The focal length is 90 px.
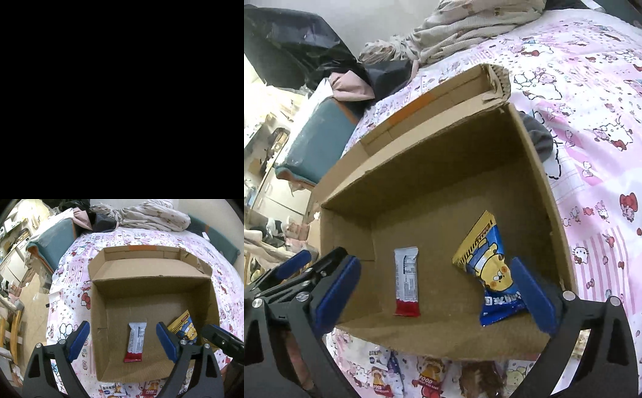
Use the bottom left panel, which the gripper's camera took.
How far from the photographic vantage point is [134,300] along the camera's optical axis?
0.816ft

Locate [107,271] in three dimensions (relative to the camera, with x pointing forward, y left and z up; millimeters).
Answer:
(193, 32, 55)

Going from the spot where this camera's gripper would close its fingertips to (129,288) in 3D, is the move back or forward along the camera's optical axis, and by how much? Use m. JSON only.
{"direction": "forward", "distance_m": 0.066}

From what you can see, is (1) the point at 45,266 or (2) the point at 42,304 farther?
(2) the point at 42,304

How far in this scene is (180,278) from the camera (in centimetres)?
16.2

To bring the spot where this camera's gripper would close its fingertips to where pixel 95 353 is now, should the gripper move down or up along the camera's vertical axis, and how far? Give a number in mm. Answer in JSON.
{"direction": "down", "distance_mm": 57}

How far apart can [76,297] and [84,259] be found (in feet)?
0.681

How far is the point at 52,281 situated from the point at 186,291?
546mm

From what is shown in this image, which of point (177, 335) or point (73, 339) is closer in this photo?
point (73, 339)

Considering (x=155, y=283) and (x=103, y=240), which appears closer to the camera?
(x=155, y=283)

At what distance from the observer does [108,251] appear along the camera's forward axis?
286 millimetres

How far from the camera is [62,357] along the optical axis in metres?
0.049

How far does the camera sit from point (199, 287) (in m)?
0.201

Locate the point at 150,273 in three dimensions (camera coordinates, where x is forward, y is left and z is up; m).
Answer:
(0.164, -0.051, 0.043)

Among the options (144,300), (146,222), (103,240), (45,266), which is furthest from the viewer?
(146,222)

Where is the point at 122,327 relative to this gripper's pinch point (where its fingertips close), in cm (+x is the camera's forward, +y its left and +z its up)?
(9.9, 0.1, -4.0)

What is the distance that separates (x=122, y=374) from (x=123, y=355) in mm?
68

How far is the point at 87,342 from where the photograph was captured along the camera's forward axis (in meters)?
0.227

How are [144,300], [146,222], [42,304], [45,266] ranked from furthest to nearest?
1. [42,304]
2. [146,222]
3. [45,266]
4. [144,300]

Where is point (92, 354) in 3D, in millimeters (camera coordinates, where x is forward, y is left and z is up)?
(209, 82, -153)

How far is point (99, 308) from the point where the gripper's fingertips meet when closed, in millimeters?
70

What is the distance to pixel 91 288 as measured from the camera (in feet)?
0.511

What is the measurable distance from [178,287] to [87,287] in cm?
28.3

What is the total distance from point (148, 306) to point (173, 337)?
16.8 centimetres

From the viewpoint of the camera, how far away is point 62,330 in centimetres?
24.2

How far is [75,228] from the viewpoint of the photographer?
549 mm

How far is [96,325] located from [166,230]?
0.918m
